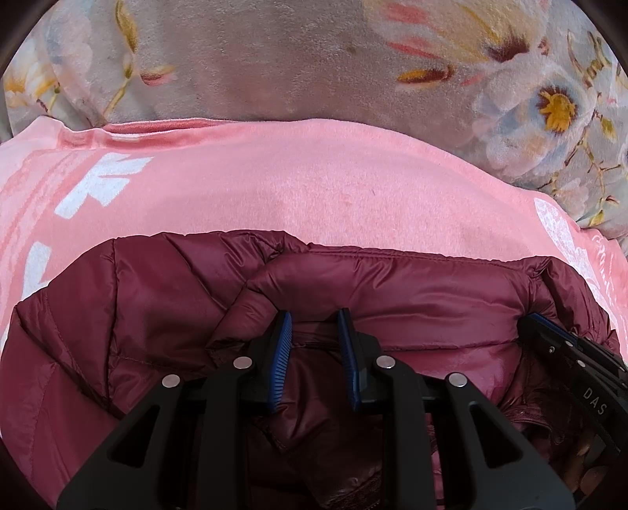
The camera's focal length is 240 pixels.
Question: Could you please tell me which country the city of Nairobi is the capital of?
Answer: Kenya

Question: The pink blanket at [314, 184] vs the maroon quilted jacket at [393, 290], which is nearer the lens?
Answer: The maroon quilted jacket

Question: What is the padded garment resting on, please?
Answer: It appears to be resting on a pink cloth with white markings.

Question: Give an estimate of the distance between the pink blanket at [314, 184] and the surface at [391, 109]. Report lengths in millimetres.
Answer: 132 millimetres

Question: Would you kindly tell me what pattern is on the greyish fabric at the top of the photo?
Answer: A floral print

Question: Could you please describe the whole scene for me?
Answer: A shiny, dark red padded garment lies bunched up on layers of fabric, with black gripper jaws reaching towards it from the bottom of the view. Behind it are a pink cloth with white markings and a greyish fabric printed with flowers.

